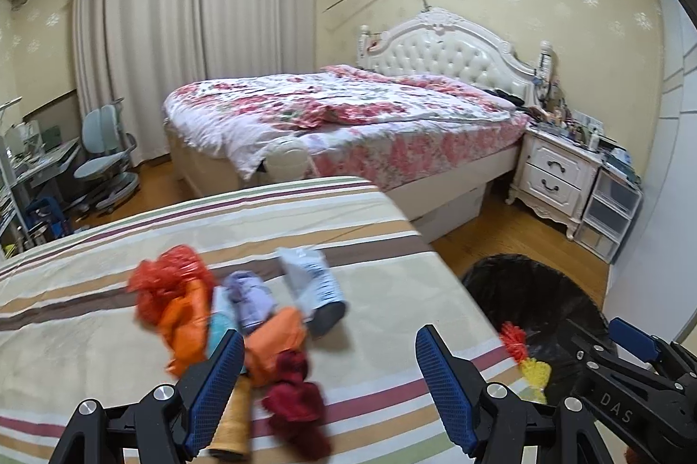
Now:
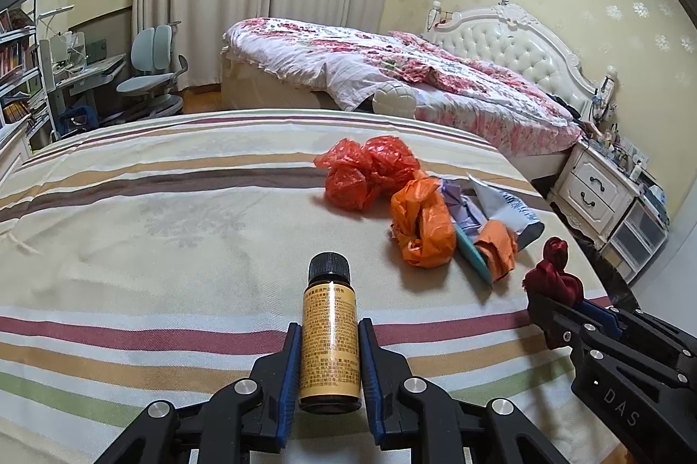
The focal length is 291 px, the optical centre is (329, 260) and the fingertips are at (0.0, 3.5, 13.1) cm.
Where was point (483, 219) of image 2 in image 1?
[266, 313]
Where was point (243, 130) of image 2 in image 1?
[115, 246]
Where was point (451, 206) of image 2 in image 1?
[238, 304]
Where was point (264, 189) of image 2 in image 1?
[106, 312]
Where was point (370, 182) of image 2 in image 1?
[160, 299]
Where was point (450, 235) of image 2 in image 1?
[197, 351]
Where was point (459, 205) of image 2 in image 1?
[243, 301]
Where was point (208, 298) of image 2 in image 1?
[66, 403]
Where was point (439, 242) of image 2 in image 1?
[187, 359]
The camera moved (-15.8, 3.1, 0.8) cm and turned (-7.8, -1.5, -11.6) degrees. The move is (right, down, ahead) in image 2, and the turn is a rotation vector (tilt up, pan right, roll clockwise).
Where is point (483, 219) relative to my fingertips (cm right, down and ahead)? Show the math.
In image 1: (266, 313)
Lens distortion: too large to triangulate
Depth by eye ≈ 19.4 cm
Right of the camera ≈ 11.5 cm
Down from the camera ≈ -3.0 cm
Offset = (right, down, depth) − fingertips = (11.5, -3.0, 19.4) − (0.0, 3.5, 13.1) = (11.5, -6.5, 6.3) cm
Between the fingers? no
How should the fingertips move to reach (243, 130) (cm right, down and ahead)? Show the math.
In image 1: (115, 246)
Lens distortion: too large to triangulate
Depth by eye ≈ 28.5 cm
Right of the camera ≈ -9.3 cm
Down from the camera ≈ -14.2 cm
Offset = (right, down, depth) − fingertips = (-9.3, -14.2, 28.5) − (0.0, 3.5, 13.1) = (-9.3, -17.7, 15.4) cm
Between the fingers? no
